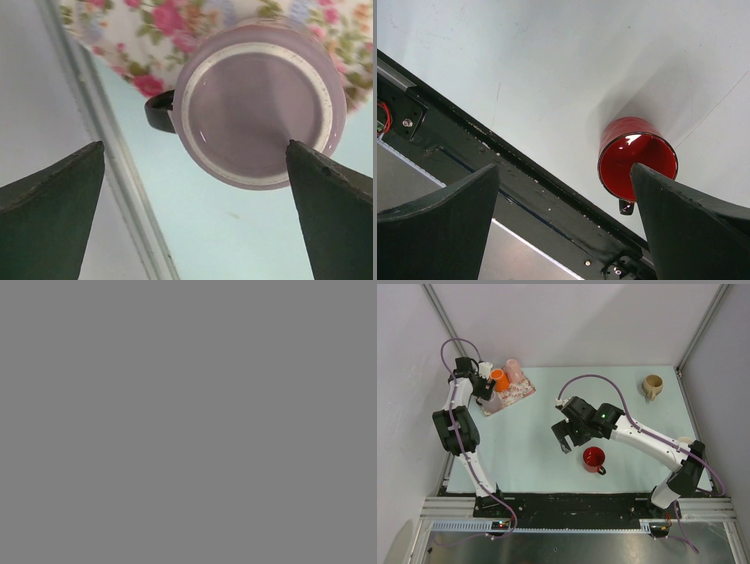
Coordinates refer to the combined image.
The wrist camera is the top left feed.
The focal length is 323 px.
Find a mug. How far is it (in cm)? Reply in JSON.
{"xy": [259, 104], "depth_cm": 14.6}
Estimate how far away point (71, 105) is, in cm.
33.3
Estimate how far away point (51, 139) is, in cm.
29.9
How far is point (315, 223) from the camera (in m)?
0.114
